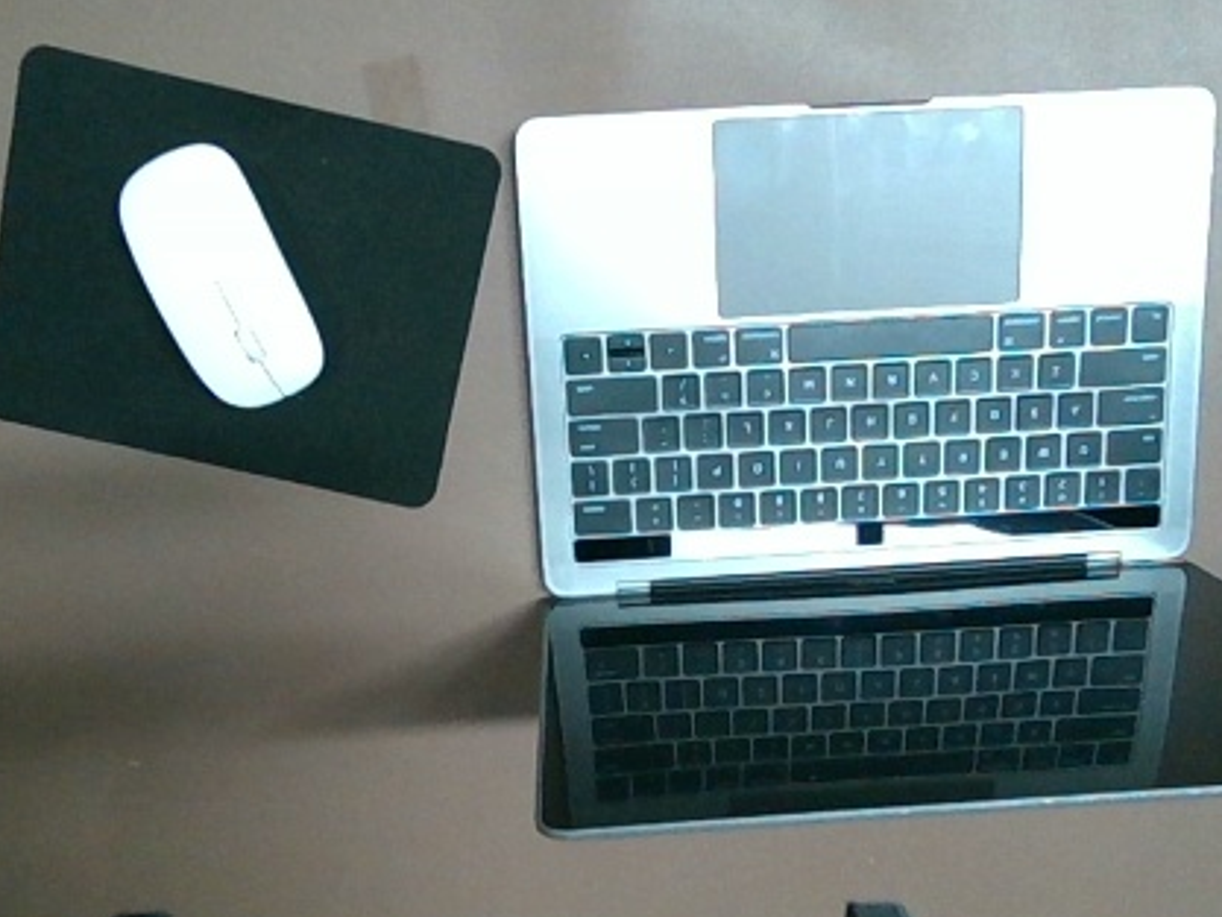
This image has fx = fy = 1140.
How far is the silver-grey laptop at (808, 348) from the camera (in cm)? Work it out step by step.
True span: about 30.1 cm
Edges: (529, 362), (1199, 330)
Span in the image = sqrt((1199 - 529)^2 + (362 - 330)^2) = 671 px
Distance = focal length * true span / span in the image = 1140 * 30.1 / 671 = 51.1 cm
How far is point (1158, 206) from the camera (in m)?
0.50
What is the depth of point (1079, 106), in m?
0.49
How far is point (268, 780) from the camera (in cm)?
54.4
